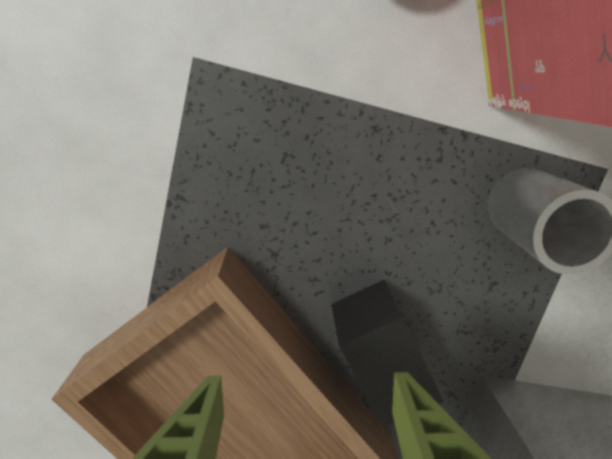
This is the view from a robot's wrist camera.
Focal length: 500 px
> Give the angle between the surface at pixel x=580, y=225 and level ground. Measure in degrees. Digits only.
89
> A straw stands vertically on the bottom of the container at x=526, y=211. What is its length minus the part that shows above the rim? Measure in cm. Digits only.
4.5
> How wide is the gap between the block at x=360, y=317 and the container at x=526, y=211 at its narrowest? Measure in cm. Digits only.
6.0
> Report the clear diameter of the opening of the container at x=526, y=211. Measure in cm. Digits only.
2.9
